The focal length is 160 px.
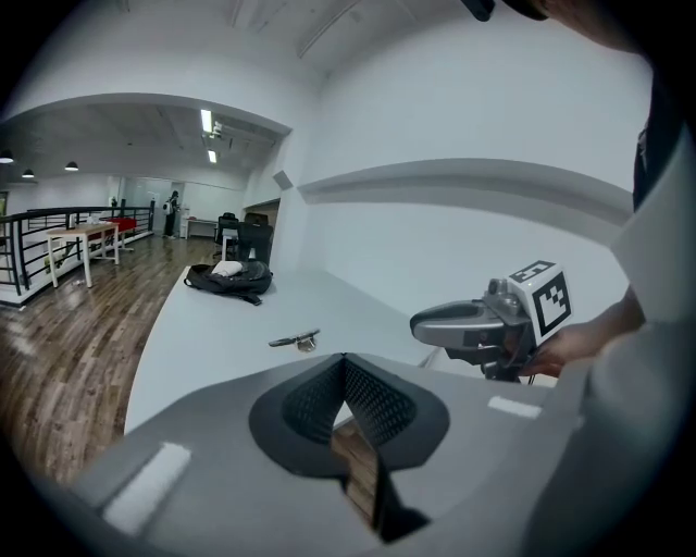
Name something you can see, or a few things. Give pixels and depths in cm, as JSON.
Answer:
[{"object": "black bag", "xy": [225, 282], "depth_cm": 55.6}]

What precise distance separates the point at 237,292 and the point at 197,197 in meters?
5.94

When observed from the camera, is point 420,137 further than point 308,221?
No

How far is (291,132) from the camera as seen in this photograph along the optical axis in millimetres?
1443

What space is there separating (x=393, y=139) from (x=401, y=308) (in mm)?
937

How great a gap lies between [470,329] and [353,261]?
1034 mm

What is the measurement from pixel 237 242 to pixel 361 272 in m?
2.17

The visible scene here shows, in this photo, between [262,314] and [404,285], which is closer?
[262,314]

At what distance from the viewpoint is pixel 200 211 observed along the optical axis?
4071 mm

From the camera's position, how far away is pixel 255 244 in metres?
2.25

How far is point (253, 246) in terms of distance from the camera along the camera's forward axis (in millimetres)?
2250

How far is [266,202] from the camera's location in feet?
9.49

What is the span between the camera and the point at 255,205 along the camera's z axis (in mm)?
3684

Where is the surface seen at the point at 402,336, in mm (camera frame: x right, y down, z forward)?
(236, 245, 604)

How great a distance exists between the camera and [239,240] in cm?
212.2

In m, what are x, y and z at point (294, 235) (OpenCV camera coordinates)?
(-0.545, -0.437, 1.752)

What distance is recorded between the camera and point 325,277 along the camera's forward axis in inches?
46.36

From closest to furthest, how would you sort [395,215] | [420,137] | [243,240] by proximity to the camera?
[420,137], [395,215], [243,240]
